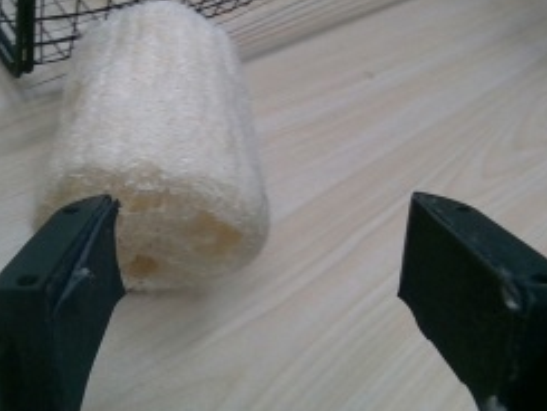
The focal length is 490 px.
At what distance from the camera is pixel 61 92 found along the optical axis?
18.6 cm

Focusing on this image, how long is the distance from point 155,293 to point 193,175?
0.214 ft

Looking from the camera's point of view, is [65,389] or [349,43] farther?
[349,43]

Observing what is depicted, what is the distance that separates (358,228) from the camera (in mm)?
220

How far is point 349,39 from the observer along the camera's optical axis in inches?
11.21

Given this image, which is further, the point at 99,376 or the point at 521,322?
the point at 99,376

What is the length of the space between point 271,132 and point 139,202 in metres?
0.116

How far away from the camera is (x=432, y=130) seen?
0.277m

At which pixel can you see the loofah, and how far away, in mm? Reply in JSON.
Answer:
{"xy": [159, 153], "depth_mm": 116}

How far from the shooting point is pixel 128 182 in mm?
113

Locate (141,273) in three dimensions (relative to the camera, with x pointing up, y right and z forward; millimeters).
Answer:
(-21, -41, 148)

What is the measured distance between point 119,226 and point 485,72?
285 mm

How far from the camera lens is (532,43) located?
1.235 feet

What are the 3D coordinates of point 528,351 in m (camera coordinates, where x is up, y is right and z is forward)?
(-0.020, 0.035, 0.072)

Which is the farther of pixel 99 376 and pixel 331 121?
pixel 331 121

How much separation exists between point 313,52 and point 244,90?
0.120 m

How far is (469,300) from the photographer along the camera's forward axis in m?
0.081

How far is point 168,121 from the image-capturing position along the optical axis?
0.404ft
